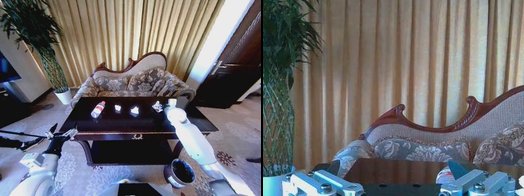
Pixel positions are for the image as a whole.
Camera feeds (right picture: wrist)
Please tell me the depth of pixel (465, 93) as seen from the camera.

Around 2.35 m.

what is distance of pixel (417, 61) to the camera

Around 2.40 m.

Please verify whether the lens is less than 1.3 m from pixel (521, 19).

No.

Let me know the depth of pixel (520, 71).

Around 2.37 m.

